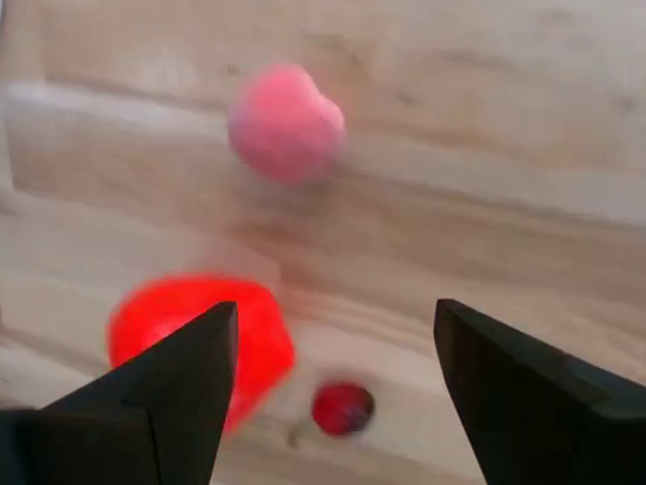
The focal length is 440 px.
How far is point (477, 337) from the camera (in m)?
0.083
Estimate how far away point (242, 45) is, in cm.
13.9
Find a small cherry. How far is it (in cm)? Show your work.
Pixel: (343, 403)
Opposite edges: (311, 410), (373, 410)
Size in the image = 373 - 311 = 62 px
Real size ≈ 2.3 cm
Distance from the camera = focal length · real size / size in the image = 440 · 2.3 / 62 = 16.3 cm
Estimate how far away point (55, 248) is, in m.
0.193
